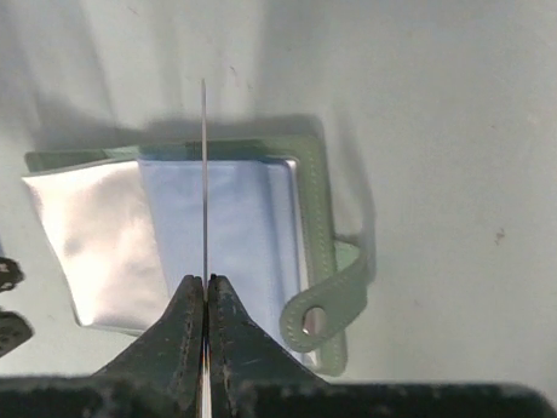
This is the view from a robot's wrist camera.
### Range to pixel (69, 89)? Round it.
23 centimeters.

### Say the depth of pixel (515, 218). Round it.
17 centimeters.

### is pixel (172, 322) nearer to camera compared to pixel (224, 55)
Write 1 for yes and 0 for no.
1

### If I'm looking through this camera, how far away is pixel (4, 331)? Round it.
19 centimeters.

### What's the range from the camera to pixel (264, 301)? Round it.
21 centimeters.

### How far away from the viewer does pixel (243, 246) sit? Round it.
21 centimeters.

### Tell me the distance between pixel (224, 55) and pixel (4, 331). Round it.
14 centimeters.

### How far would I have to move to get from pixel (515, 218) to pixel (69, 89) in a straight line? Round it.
19 centimeters.

